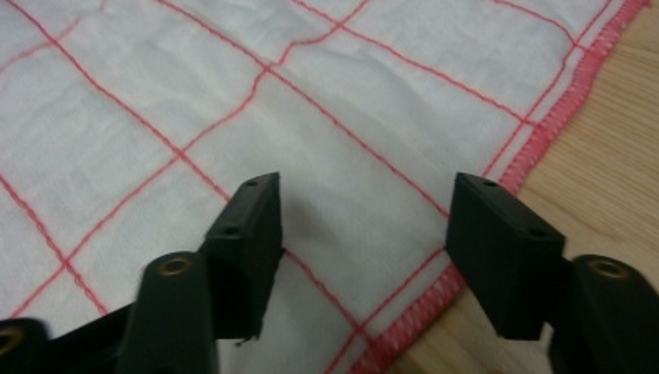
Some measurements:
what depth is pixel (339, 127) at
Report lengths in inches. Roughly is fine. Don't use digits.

Five inches.

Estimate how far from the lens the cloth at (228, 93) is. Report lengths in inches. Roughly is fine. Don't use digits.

Six inches.

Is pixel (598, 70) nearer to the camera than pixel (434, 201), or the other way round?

Pixel (434, 201).

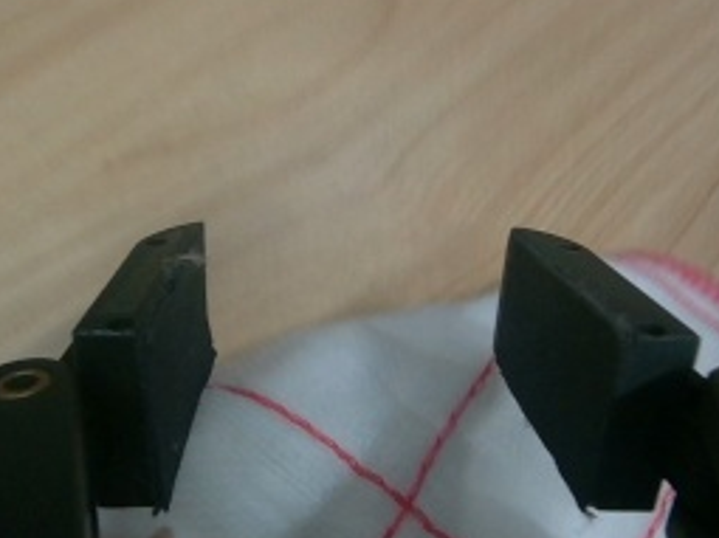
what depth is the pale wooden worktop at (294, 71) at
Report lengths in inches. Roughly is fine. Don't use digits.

Seven inches.

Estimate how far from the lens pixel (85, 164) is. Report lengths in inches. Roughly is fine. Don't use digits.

Six inches.

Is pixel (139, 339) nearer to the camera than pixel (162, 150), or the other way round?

Pixel (139, 339).

